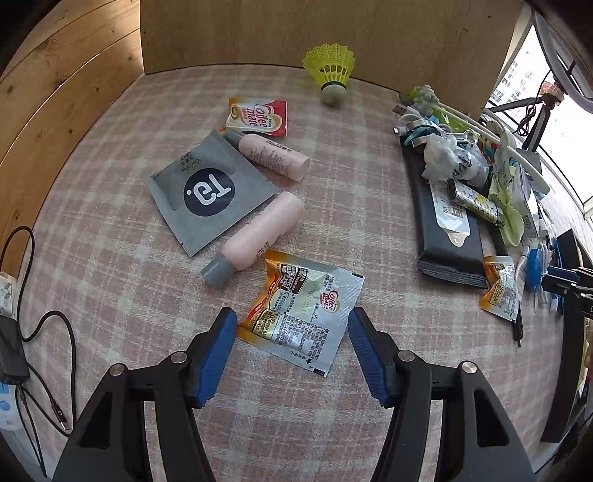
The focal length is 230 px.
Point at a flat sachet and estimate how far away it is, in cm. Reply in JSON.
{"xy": [302, 309], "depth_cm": 12.7}
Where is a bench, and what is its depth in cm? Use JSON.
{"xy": [111, 289], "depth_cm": 12.2}
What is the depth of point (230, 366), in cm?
11.6
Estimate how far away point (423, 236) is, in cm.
14.4
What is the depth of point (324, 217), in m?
0.15
